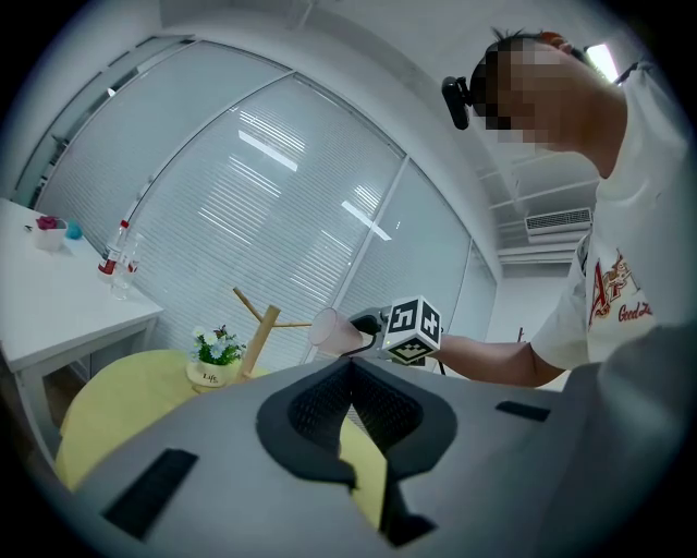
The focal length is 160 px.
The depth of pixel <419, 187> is 113.4 centimetres.
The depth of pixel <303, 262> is 75.9 centimetres.
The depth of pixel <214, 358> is 33.5 centimetres.
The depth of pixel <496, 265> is 187.5 centimetres.
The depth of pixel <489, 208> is 182.3 centimetres.
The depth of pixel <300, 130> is 72.9 centimetres.
